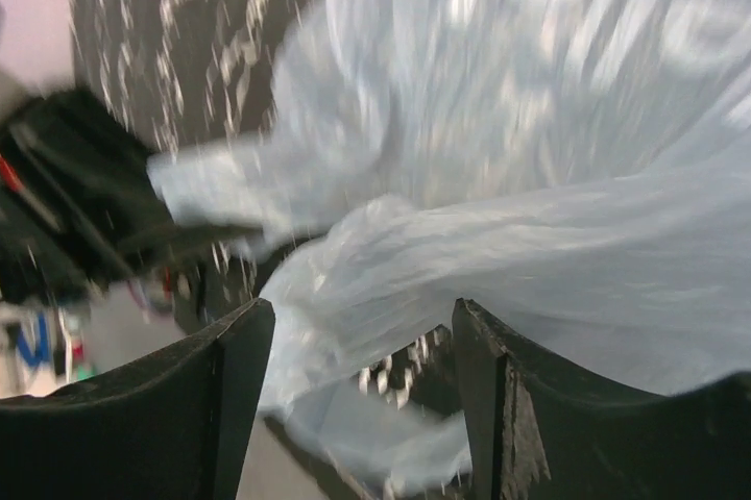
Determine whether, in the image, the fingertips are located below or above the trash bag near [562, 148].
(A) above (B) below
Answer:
(B) below
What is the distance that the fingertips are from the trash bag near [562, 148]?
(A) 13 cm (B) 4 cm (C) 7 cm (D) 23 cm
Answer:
(A) 13 cm
